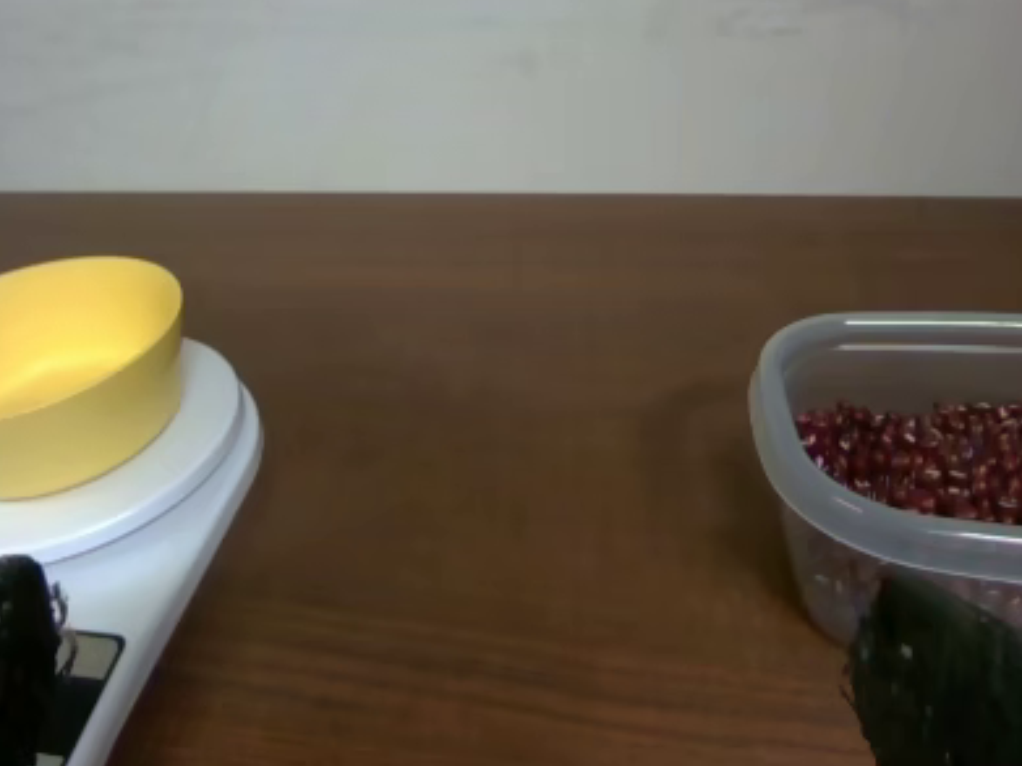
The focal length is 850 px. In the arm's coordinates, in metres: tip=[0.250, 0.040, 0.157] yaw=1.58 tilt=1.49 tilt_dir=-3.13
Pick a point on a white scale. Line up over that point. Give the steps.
White scale: at (121, 534)
Where the gripper would land: below the picture
Gap right in the picture: about -0.137 m
Gap up in the picture: about 0.158 m
Picture right, in the arm's axes = (cos(yaw), sin(yaw)) = (cos(1.58), sin(1.58)) = (-0.009, 1.000)
Picture up, in the arm's axes = (-sin(yaw), cos(yaw)) = (-1.000, -0.009)
Move = gap right * picture right + gap up * picture up = -0.137 * (-0.009, 1.000) + 0.158 * (-1.000, -0.009) = (-0.157, -0.138) m
New position = tip + move = (0.250, 0.040) + (-0.157, -0.138) = (0.093, -0.098) m
Distance to move = sqrt((-0.157)^2 + (-0.138)^2) = 0.209 m
Lined up already (within 0.02 m)? 0.209 >= 0.02, so no
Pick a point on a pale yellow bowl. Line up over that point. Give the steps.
Pale yellow bowl: at (16, 385)
Where the gripper would land: below the picture
Gap right in the picture: about -0.208 m
Gap up in the picture: about 0.237 m
Picture right, in the arm's axes = (cos(yaw), sin(yaw)) = (cos(1.58), sin(1.58)) = (-0.009, 1.000)
Picture up, in the arm's axes = (-sin(yaw), cos(yaw)) = (-1.000, -0.009)
Move = gap right * picture right + gap up * picture up = -0.208 * (-0.009, 1.000) + 0.237 * (-1.000, -0.009) = (-0.235, -0.210) m
New position = tip + move = (0.250, 0.040) + (-0.235, -0.210) = (0.015, -0.170) m
Distance to move = sqrt((-0.235)^2 + (-0.210)^2) = 0.315 m
Lined up already (within 0.02 m)? 0.315 >= 0.02, so no
